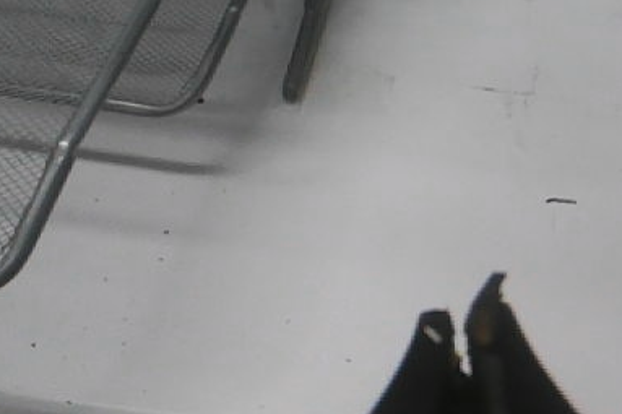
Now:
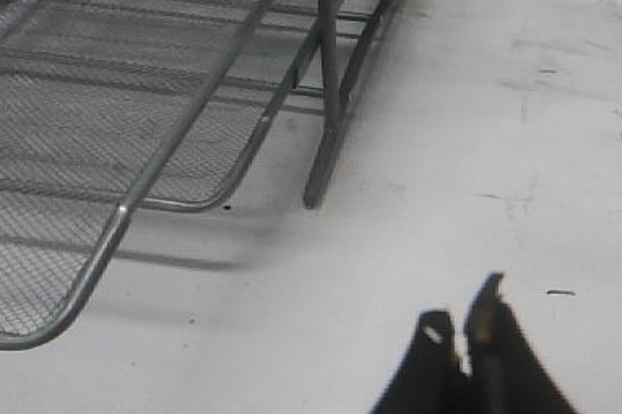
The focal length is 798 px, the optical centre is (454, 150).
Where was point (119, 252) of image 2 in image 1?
[84, 152]
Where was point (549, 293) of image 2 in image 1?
[549, 201]
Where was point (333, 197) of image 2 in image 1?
[316, 89]
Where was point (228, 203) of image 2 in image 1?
[200, 98]
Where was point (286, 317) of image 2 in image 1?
[267, 228]
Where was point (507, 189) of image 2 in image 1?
[506, 79]
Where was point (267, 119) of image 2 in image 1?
[235, 9]
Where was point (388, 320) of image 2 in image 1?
[377, 232]
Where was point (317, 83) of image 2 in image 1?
out of view
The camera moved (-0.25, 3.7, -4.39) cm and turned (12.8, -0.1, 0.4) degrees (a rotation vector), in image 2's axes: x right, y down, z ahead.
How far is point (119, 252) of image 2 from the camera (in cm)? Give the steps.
Match in image 1: (84, 152)
Lens distortion: small
Without the rotation = (84, 152) rotated by (-12.8, 0.1, -0.4) degrees = (77, 336)
Shift in y = 336 − 252 = 84 px
Pixels from centre = 336 − 150 = 186 px
Depth = (focal length × move down − pixels from centre × move ahead) / shift = (798 × 3.7 − 186 × (-4.39)) / 84 = (2952.6 − (-816.54)) / 84 = 3769.14 / 84 = 44.9 cm
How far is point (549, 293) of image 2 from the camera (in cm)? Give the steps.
Match in image 1: (549, 201)
Lens distortion: small
Without the rotation = (549, 201) rotated by (-12.8, 0.1, -0.4) degrees = (555, 385)
Shift in y = 385 − 293 = 92 px
Pixels from centre = 385 − 150 = 235 px
Depth = (focal length × move down − pixels from centre × move ahead) / shift = (798 × 3.7 − 235 × (-4.39)) / 92 = (2952.6 − (-1031.65)) / 92 = 3984.25 / 92 = 43.3 cm
